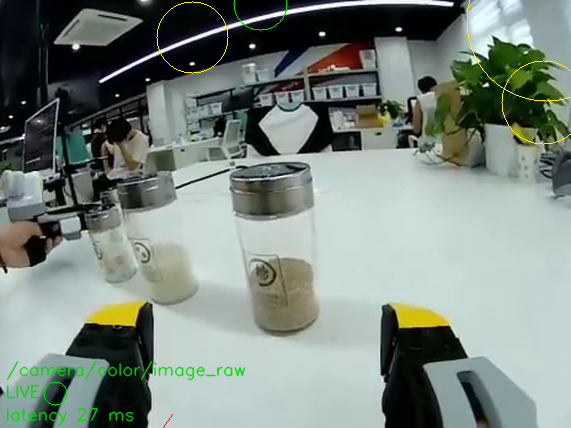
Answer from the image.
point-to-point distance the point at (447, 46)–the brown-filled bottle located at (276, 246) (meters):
5.19
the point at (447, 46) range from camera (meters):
3.25
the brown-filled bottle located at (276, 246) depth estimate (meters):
0.16
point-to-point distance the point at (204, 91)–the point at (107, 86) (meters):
2.52
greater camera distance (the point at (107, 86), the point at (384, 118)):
point at (107, 86)
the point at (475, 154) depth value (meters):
0.58
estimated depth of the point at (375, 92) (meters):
4.21
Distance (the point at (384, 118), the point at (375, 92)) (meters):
2.07
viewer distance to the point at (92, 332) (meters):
0.07
